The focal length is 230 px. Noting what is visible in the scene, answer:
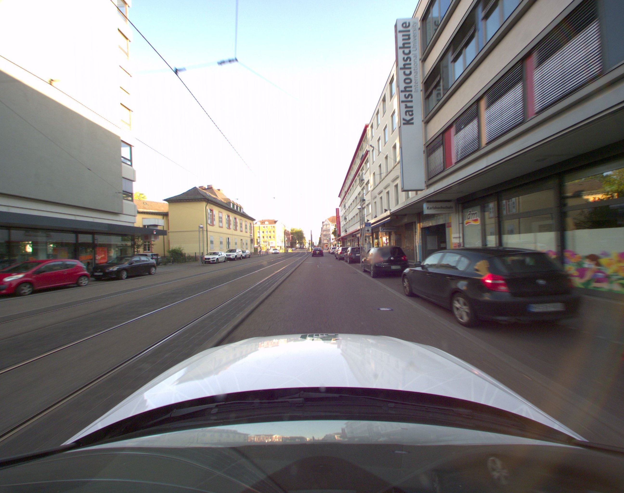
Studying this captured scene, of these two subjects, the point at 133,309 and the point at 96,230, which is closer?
the point at 133,309

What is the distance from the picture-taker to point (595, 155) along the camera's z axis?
5301 mm

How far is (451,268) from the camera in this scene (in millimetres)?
4876

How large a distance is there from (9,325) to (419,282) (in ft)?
30.6

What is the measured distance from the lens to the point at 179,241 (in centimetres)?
3397

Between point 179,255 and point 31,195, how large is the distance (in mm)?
15803

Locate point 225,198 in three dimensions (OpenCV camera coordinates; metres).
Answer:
(-18.43, -9.41, 47.57)

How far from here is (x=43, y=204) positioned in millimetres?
14287

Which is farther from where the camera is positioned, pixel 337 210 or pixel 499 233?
pixel 337 210

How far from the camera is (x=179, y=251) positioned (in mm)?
28492

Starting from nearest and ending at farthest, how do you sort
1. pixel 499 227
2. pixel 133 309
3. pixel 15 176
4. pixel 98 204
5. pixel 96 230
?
pixel 133 309 → pixel 499 227 → pixel 15 176 → pixel 96 230 → pixel 98 204

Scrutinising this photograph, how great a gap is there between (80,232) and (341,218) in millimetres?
54040

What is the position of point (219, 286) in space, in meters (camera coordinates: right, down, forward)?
(-3.89, 1.64, 9.34)

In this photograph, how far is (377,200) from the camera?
25.2 metres

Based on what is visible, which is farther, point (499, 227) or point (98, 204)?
point (98, 204)

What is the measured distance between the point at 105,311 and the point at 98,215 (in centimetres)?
1698

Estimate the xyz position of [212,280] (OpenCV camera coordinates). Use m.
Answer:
(-5.06, 1.68, 11.36)

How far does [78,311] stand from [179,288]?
3.16 m

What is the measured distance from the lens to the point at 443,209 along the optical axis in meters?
10.9

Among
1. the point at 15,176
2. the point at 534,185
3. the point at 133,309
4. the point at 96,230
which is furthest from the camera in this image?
the point at 96,230

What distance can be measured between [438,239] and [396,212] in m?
3.14

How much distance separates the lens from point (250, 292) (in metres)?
7.83

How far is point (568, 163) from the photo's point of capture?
19.3ft
